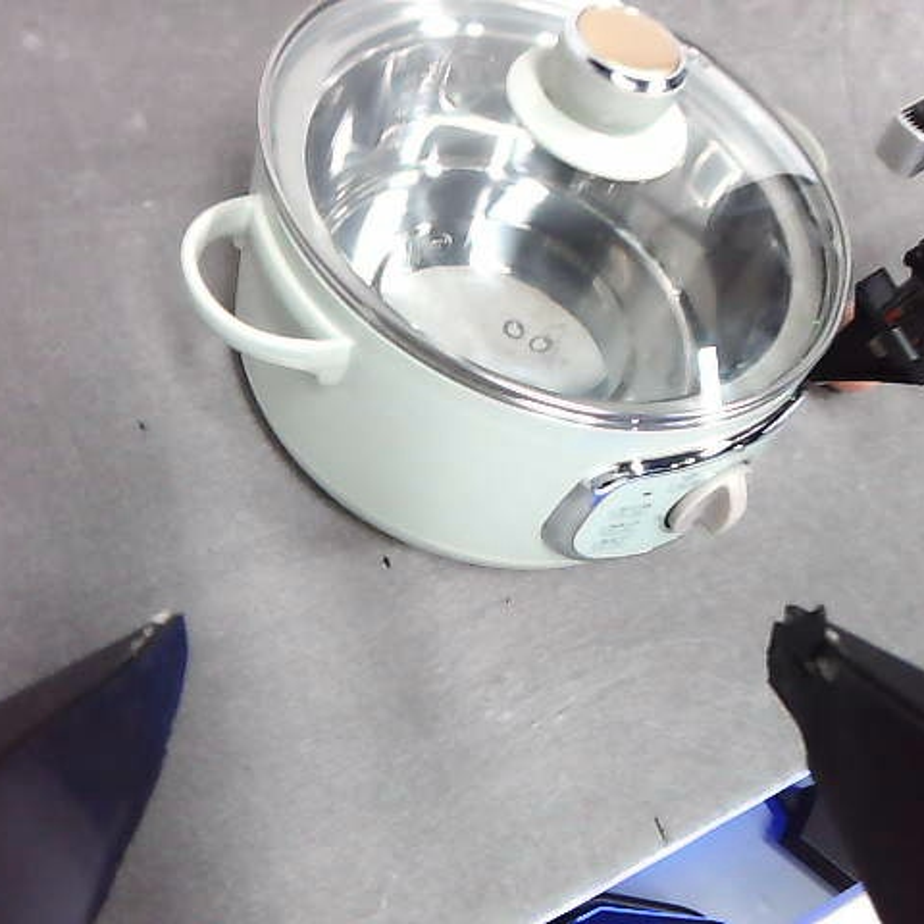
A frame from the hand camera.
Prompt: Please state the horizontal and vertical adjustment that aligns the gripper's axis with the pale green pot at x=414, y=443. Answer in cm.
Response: Shift 2.4 centimeters to the left and 3.0 centimeters down.

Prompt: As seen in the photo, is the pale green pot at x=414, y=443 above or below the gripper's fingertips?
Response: The pale green pot at x=414, y=443 appears above the gripper's fingertips in the photo.

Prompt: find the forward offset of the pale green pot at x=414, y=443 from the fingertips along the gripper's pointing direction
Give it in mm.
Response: Approx. 177 millimeters.

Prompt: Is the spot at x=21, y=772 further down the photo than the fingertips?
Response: Yes.

